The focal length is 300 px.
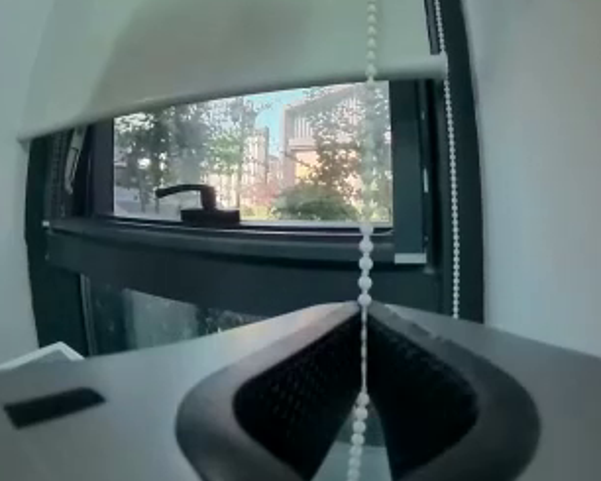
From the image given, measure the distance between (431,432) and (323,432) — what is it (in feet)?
0.121

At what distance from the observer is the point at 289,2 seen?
0.830ft

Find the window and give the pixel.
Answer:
[252, 154]

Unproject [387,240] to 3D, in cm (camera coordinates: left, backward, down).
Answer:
(-8.9, -30.0, 0.2)

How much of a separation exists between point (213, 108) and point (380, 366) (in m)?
0.478

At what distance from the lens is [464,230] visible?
0.225 m

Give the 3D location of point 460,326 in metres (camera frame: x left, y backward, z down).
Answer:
(-0.049, -0.087, 0.030)

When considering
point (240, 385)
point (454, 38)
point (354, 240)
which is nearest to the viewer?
point (240, 385)

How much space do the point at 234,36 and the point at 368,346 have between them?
0.328 metres

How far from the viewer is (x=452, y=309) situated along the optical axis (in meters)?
0.243

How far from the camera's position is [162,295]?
43.4cm

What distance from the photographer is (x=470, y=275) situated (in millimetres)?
228

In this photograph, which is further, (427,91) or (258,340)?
(427,91)

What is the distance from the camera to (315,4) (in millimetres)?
244

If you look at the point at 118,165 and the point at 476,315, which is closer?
the point at 476,315

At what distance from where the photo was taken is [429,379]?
77 millimetres

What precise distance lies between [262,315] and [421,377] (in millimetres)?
305

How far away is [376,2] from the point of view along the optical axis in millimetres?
222

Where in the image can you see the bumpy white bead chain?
(372, 59)
